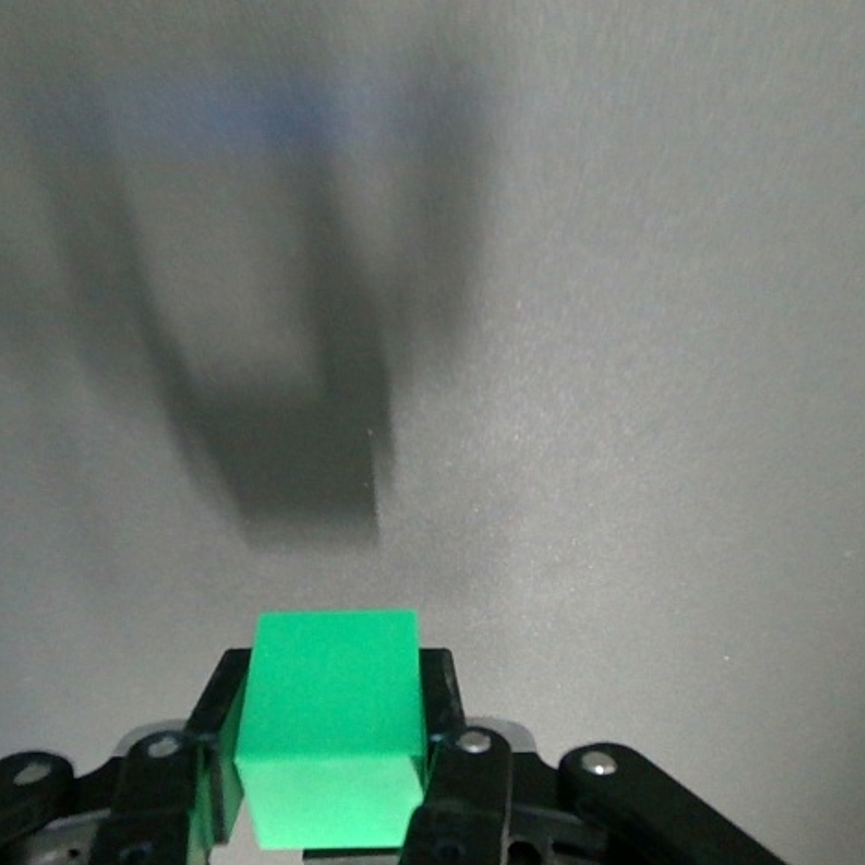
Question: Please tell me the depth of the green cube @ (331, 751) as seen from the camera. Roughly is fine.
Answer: It's 13 cm away.

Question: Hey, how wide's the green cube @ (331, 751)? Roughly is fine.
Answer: It measures about 3 cm.

